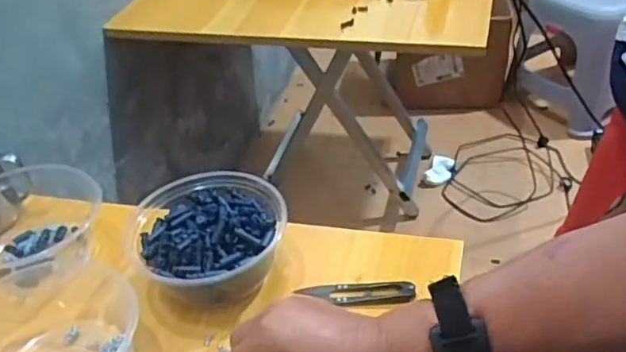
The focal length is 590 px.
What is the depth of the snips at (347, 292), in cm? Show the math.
Edge pixels: (294, 293), (416, 288)
Actual span ≈ 10.3 cm
Span in pixels = √((416 − 294)² + (293 − 288)²) = 122 px
Depth = focal length × actual span / span in pixels = 590 × 10.3 / 122 = 49.8 cm
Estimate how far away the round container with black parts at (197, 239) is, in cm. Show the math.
Edge pixels: (127, 233), (284, 233)
Actual span ≈ 13.7 cm
Span in pixels = 284 − 127 = 157 px
Depth = focal length × actual span / span in pixels = 590 × 13.7 / 157 = 51.5 cm
